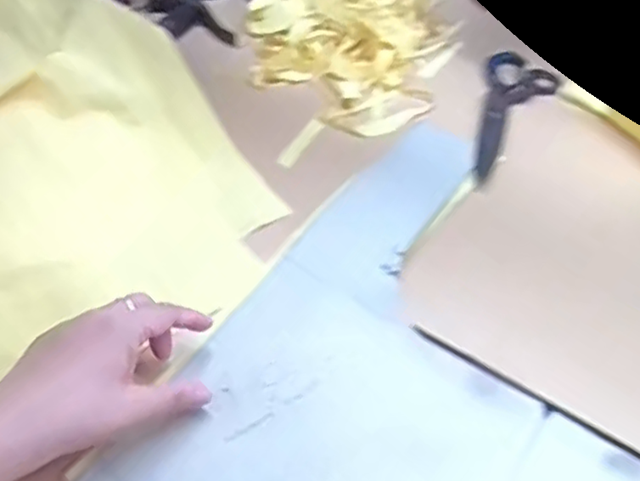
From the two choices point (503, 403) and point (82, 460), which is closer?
point (82, 460)

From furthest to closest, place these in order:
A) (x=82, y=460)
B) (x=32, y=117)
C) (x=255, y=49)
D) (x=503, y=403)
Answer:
(x=255, y=49), (x=32, y=117), (x=503, y=403), (x=82, y=460)

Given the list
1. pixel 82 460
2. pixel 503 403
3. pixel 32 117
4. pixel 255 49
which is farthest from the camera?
pixel 255 49

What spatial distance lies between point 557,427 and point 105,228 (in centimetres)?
35.4

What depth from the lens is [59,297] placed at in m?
0.457

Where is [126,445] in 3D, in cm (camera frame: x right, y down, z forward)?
(-12.2, 13.0, 41.0)

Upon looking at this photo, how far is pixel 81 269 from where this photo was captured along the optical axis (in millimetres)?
473

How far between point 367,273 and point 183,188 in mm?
168

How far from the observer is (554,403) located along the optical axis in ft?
1.504

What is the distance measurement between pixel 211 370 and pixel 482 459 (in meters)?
0.191

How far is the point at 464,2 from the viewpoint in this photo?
32.43 inches

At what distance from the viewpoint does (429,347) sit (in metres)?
0.476

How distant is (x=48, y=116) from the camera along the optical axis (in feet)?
1.656

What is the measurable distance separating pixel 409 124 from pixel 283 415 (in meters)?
0.327

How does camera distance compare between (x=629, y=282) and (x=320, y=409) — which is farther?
(x=629, y=282)

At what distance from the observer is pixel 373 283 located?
504mm

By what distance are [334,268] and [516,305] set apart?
0.483 feet

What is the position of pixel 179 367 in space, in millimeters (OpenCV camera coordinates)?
(-98, 89, 453)

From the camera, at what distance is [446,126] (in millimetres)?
637

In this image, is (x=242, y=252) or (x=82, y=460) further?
(x=242, y=252)

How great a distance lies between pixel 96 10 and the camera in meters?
0.572

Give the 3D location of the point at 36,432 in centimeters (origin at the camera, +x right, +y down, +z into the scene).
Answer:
(-15.4, 10.4, 35.2)

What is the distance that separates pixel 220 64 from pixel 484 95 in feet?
0.906
